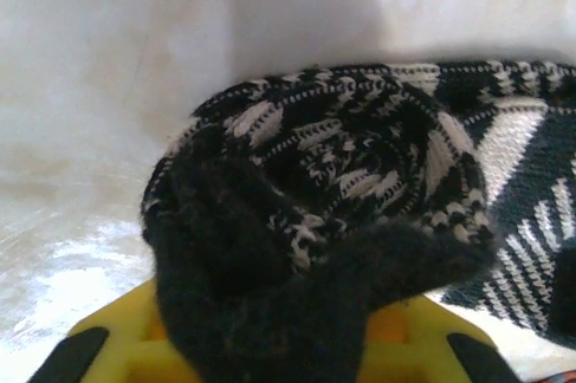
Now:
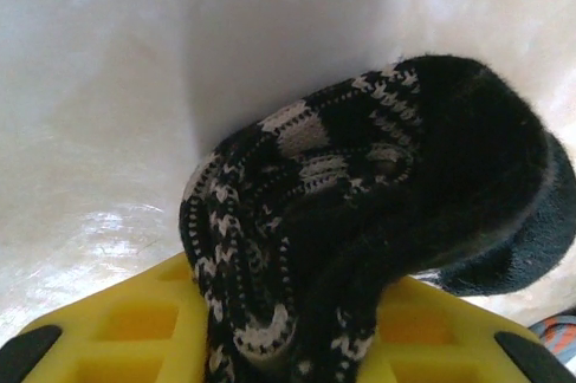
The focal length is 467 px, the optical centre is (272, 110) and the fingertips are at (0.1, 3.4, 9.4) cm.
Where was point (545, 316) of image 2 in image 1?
[566, 368]
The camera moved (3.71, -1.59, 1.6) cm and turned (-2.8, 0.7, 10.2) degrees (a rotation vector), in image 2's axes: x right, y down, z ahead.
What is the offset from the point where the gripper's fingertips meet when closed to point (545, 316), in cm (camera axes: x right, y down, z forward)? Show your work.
Same point in image 1: (566, 368)
Lens distortion: small
Corrected for the turn = (566, 368) rotated by (2.8, -0.7, -10.2) degrees = (589, 284)
Shift in x = 589 − 545 = 44 px
Pixels from centre = 589 − 272 = 317 px
Depth = (focal length × move right − pixels from centre × move ahead) ÷ shift = (467 × 3.71 − 317 × 1.6) ÷ 44 = (1732.57 − 507.2) ÷ 44 = 1225.37 ÷ 44 = 27.8 cm
Right of the camera ≈ 16.6 cm
Down from the camera ≈ 12.4 cm
Offset = (right, down, depth) − fingertips = (16.6, 12.4, 27.8) − (0.1, 3.4, 9.4) = (16.5, 9.0, 18.4) cm
Between the fingers? no
